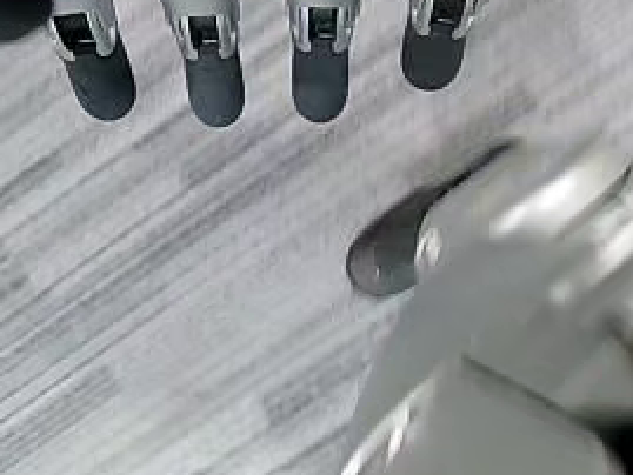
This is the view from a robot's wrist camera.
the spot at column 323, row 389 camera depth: 67.3 centimetres
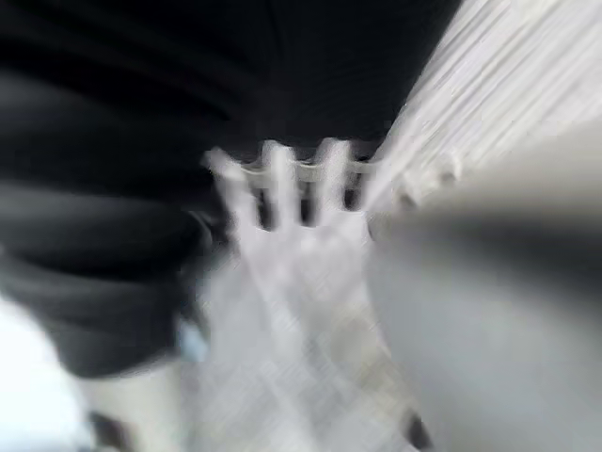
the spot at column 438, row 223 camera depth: 11.5 centimetres
